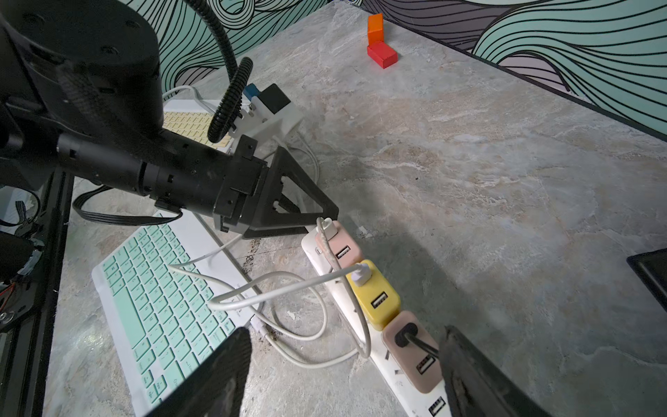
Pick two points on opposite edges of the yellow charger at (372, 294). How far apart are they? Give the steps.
True size ≈ 2.5 cm
Edge pixels: (360, 305), (388, 282)
Size in the image = √((388 - 360)² + (305 - 282)²) = 36 px
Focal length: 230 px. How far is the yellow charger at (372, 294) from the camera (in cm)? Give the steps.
Distance = focal length · true size / size in the image = 230 · 2.5 / 36 = 16.0 cm
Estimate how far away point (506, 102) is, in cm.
31.0
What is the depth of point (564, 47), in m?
0.305
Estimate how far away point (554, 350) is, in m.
0.186
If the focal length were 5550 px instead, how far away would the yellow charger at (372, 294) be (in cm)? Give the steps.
Distance = focal length · true size / size in the image = 5550 · 2.5 / 36 = 385.4 cm
